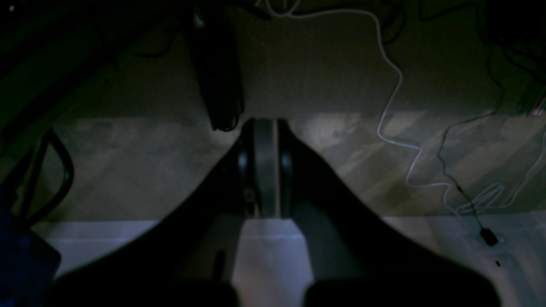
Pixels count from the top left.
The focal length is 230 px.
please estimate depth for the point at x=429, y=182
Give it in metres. I'd estimate 1.008 m.
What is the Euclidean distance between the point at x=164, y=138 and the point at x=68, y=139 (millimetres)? ~307 mm
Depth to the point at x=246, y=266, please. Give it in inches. 39.2 in, roughly.
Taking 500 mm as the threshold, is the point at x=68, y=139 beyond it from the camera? Yes.
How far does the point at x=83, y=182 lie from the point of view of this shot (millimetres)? Maybe 883 mm.
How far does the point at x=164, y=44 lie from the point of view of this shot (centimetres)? About 57.5 cm.
